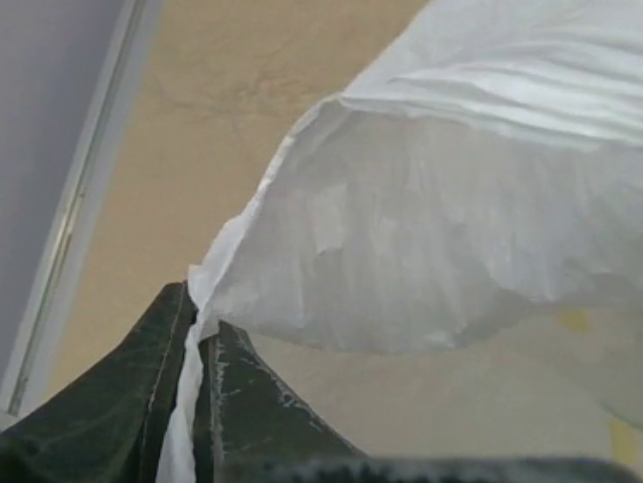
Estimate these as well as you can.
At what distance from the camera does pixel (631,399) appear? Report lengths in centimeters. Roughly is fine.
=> 31 cm
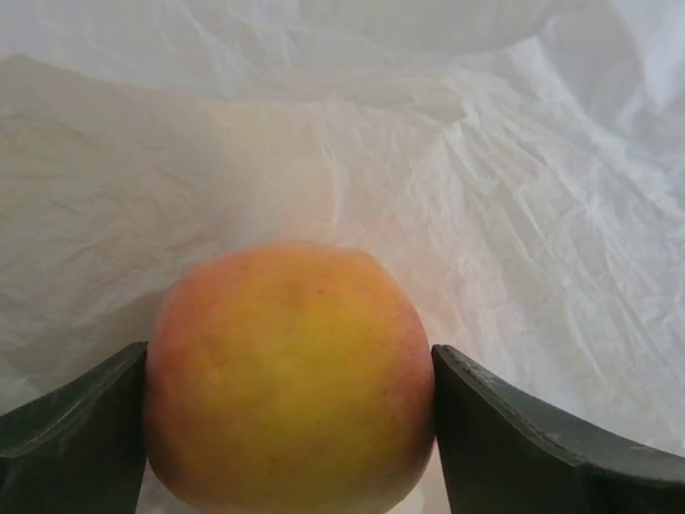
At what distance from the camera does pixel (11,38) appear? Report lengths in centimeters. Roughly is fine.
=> 14 cm
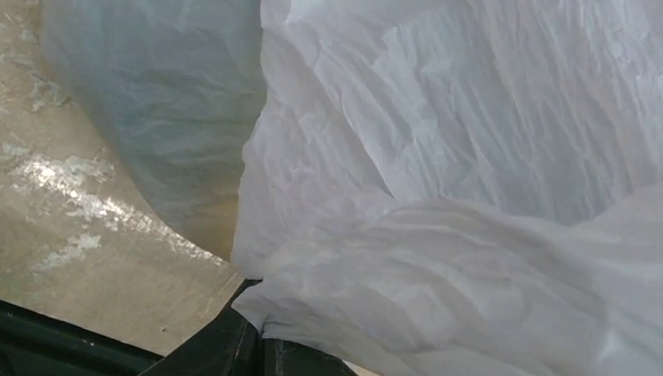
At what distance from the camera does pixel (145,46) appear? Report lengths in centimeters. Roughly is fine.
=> 20 cm
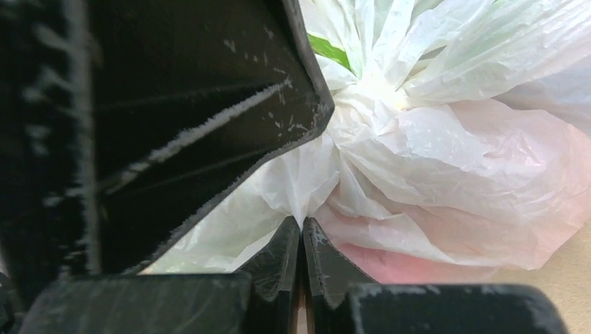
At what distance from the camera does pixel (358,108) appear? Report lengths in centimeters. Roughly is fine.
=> 13 cm
